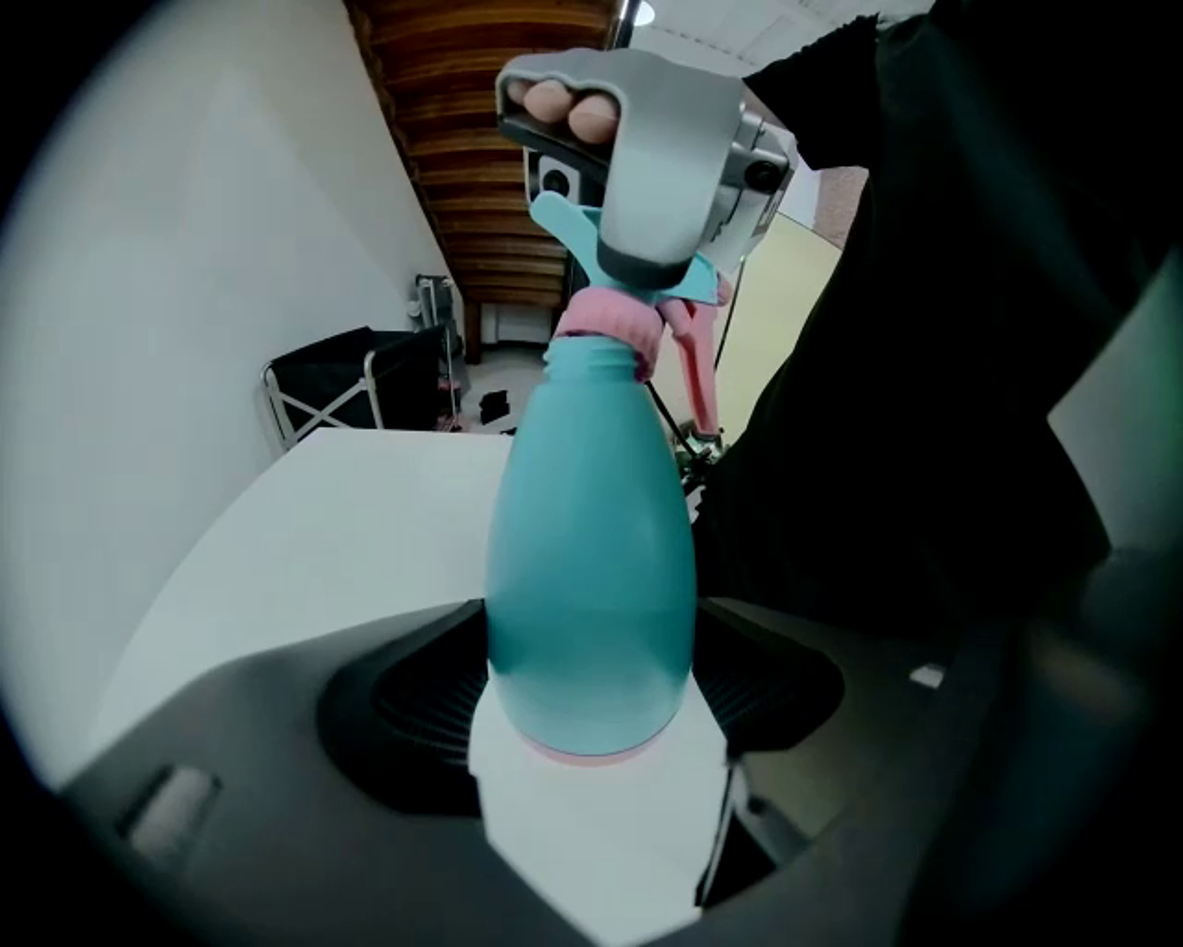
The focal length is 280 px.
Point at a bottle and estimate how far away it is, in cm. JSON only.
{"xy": [588, 603], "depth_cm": 6.1}
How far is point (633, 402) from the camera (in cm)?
6.7
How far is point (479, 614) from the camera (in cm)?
7.2
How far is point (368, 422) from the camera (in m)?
0.801
